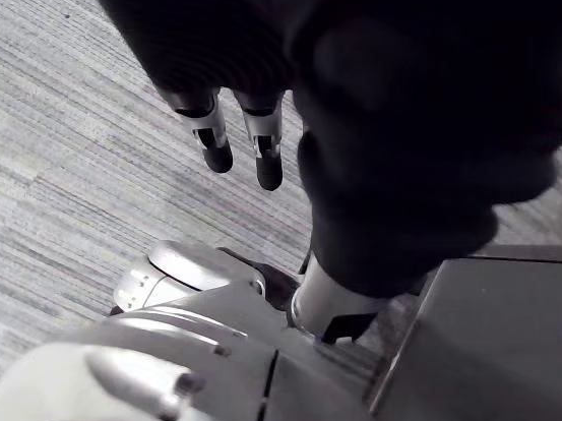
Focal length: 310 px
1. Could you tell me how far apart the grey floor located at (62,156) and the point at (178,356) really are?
55.3 centimeters
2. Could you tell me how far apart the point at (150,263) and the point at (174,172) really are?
28.4 centimeters
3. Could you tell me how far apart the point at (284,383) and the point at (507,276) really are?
25.0 centimeters
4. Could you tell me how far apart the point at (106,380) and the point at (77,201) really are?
53.6 centimeters
